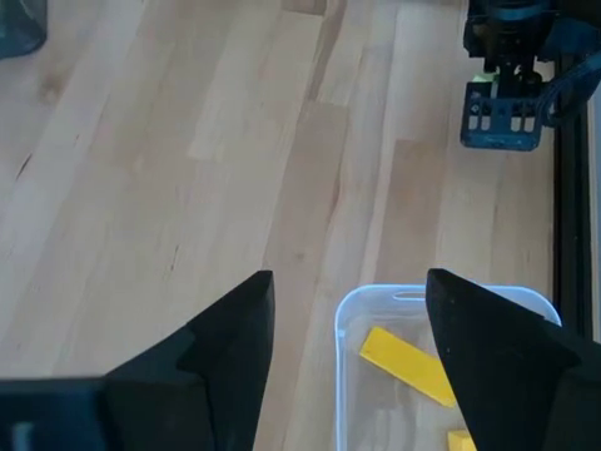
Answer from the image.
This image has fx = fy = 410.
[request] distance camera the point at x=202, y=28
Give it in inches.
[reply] The depth of the point at x=202, y=28 is 16.9 inches.
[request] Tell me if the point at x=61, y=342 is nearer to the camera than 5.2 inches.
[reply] no
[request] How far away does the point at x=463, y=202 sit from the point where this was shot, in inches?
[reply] The point at x=463, y=202 sits 14.0 inches from the camera.
